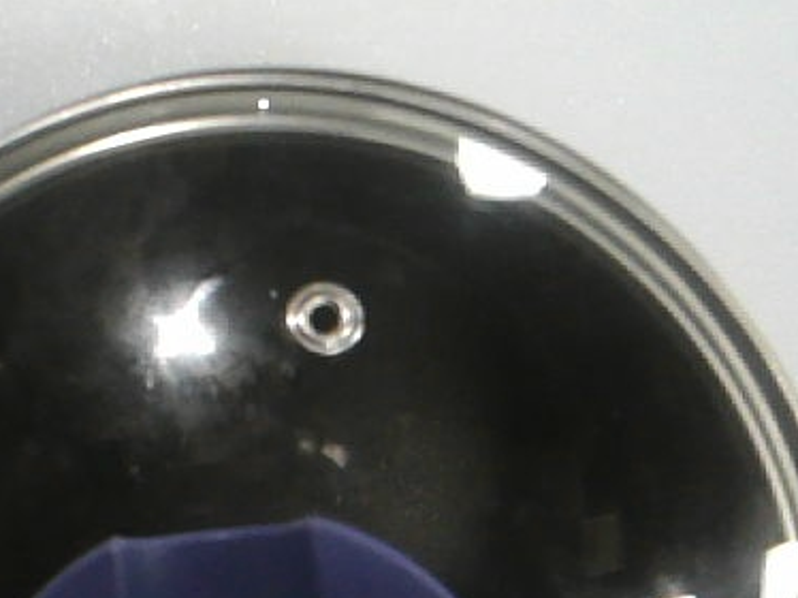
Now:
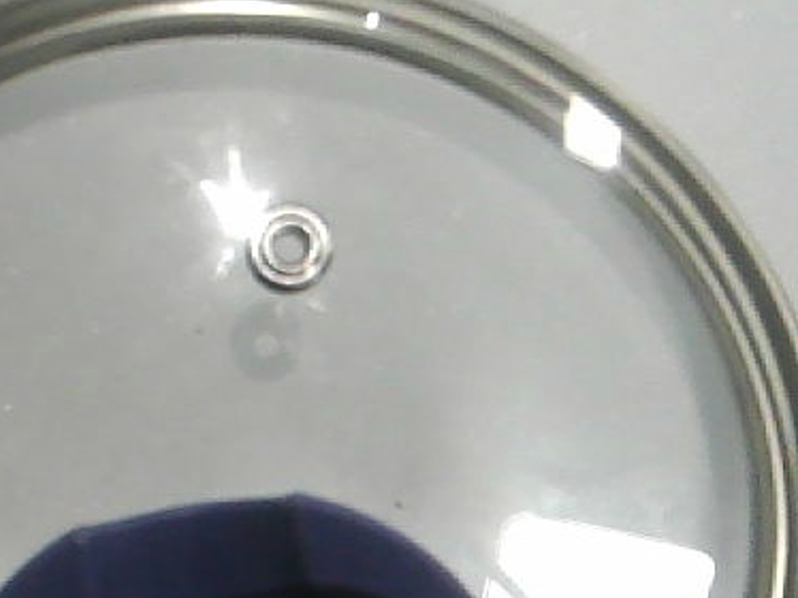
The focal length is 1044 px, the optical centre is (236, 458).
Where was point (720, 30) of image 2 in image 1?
out of view
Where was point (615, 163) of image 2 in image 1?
out of view
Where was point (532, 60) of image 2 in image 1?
out of view
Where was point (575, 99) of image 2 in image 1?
out of view
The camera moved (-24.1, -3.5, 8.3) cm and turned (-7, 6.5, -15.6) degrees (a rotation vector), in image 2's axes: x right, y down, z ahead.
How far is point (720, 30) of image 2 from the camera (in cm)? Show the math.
In image 1: out of view, so can't triangulate
Depth by eye: about 14.1 cm
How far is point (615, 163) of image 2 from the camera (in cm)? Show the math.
In image 1: out of view, so can't triangulate
Depth by eye: about 14.4 cm
